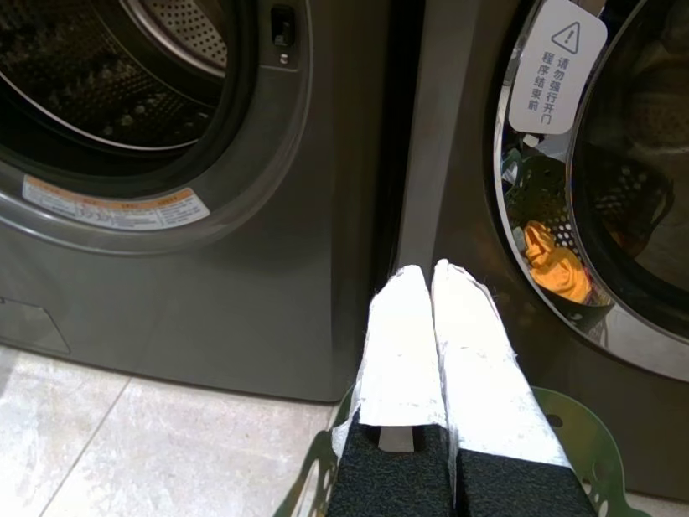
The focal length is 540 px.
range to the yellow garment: 52.1 cm
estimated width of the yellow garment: 4.4 cm
